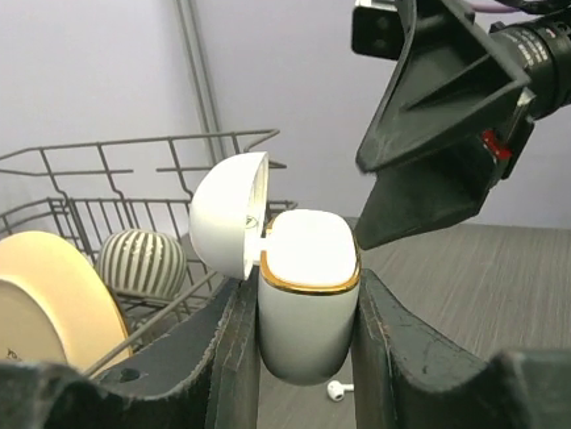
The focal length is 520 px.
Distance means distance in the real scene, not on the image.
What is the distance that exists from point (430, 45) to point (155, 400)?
24.6 cm

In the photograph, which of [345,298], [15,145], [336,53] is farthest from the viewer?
[336,53]

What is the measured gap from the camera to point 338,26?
831mm

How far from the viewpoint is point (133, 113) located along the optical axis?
2.959 feet

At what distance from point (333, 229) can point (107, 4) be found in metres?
0.85

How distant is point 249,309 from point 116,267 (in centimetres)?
50.7

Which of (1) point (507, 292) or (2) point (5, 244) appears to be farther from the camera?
(1) point (507, 292)

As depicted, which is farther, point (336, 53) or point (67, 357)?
point (336, 53)

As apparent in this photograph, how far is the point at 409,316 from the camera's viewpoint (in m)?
0.10

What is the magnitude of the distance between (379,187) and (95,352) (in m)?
0.22

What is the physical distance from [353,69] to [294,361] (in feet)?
2.58

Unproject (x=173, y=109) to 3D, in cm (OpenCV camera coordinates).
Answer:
(-20.8, -19.5, 97.6)

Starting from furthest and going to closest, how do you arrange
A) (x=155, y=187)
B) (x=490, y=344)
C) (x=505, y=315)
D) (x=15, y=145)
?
(x=155, y=187)
(x=15, y=145)
(x=505, y=315)
(x=490, y=344)

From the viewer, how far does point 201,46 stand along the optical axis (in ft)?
3.26

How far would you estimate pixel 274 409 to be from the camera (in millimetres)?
492

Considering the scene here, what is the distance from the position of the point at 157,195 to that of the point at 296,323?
87.0 cm

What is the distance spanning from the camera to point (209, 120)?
40.88 inches

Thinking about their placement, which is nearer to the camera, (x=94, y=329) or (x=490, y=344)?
(x=94, y=329)

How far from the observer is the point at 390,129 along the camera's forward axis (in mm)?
230

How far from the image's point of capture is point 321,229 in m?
0.13

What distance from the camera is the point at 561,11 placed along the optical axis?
0.941ft

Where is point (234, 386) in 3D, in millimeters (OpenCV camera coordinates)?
(-8, 28, 85)

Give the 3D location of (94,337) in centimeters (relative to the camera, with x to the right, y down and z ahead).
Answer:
(-13.1, 8.4, 36.1)
